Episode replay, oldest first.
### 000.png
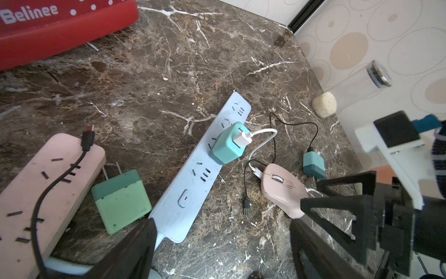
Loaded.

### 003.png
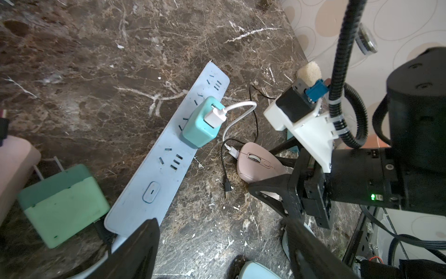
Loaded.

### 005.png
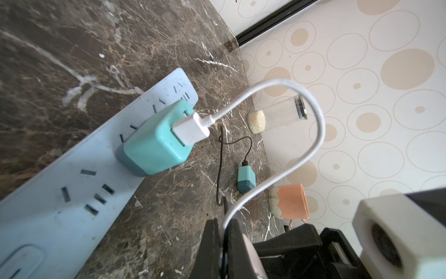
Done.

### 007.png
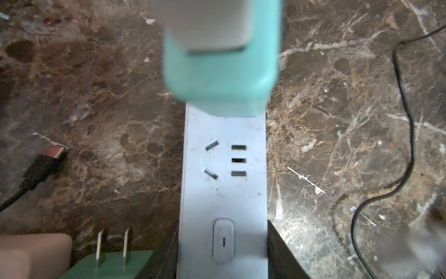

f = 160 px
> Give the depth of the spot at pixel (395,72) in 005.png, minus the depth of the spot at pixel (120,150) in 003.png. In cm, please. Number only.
28.3
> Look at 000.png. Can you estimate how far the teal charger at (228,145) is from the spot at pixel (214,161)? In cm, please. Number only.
4.5
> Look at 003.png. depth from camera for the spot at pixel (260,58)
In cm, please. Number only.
37.0
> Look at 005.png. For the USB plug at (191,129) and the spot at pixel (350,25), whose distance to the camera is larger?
spot at pixel (350,25)
